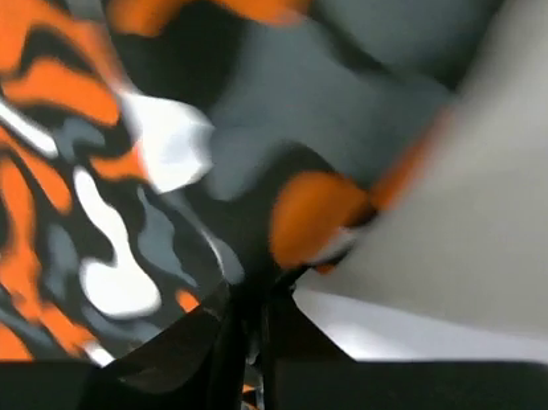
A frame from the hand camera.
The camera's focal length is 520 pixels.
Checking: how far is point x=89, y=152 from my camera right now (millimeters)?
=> The camera is 151 mm from point x=89, y=152.
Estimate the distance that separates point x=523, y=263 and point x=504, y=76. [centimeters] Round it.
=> Somewhere around 4 cm.
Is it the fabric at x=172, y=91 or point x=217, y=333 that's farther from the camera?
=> The fabric at x=172, y=91 sits farther back.
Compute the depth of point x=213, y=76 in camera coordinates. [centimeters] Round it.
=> Somewhere near 11 cm.
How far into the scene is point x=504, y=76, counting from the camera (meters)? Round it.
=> Approximately 0.08 m.
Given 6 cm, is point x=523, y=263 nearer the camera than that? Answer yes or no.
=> no
